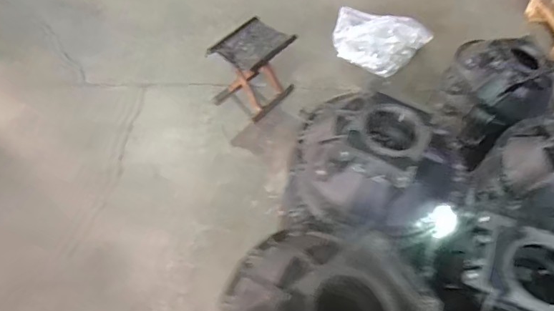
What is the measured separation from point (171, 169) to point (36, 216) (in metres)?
0.774

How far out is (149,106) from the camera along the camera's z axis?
193.7 cm

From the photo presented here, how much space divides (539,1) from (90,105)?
2.491m

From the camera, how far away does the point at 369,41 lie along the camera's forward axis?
77.66 inches

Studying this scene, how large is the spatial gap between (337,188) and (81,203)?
1.243 m

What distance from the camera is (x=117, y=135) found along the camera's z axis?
1839 mm

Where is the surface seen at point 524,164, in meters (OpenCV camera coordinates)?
(0.599, 0.021, 0.972)

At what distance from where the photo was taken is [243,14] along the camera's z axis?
7.676ft

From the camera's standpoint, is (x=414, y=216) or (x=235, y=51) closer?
(x=414, y=216)

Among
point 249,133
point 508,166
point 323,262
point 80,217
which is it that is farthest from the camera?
point 249,133

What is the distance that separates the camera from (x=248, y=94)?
1868mm

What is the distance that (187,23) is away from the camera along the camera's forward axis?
2.300m

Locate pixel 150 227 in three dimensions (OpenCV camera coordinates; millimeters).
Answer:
(-492, 281, 1547)

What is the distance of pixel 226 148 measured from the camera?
1757mm

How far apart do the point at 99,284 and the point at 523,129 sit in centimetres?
144.2

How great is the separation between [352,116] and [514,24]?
6.218 ft

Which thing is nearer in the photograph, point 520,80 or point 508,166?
point 508,166

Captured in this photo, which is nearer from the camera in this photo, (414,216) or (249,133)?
(414,216)

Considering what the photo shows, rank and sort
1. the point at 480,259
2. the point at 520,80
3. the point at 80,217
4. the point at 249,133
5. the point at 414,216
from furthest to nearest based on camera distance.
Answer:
the point at 249,133 → the point at 80,217 → the point at 520,80 → the point at 414,216 → the point at 480,259

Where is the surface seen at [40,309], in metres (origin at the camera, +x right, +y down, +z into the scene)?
(-0.813, 0.529, 1.361)

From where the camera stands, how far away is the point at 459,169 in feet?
3.009

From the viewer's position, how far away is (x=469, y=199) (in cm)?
114.0

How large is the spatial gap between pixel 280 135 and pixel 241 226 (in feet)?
1.592
